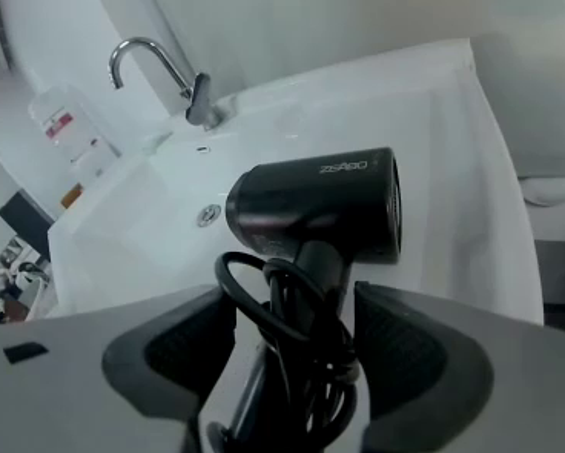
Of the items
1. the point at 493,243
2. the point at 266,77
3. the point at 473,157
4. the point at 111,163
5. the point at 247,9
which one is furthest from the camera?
the point at 111,163

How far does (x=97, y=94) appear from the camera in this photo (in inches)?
31.06

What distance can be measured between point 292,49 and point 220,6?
0.22 m

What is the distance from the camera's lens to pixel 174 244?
51.4cm

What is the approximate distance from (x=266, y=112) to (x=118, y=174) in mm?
533

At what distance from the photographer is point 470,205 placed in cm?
13.8

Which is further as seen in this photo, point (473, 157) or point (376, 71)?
point (376, 71)

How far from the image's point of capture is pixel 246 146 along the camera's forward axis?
0.41 meters

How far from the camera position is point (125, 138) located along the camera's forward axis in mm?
997

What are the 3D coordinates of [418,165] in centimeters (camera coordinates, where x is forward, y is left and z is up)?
(19.7, -13.2, 5.4)

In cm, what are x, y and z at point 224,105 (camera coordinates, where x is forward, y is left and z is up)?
(47.1, 13.7, 26.9)

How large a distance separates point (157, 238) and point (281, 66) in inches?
20.53

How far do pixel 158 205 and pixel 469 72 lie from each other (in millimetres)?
759

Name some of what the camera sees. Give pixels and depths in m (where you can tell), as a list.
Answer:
- white sink counter (482, 174): 0.138 m
- coiled cord (343, 406)
- faucet (200, 100): 0.390 m
- black hair dryer (321, 208)

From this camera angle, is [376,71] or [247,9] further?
[247,9]

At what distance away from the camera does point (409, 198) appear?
18.6cm

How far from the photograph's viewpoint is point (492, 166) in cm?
13.3

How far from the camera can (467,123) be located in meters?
0.17
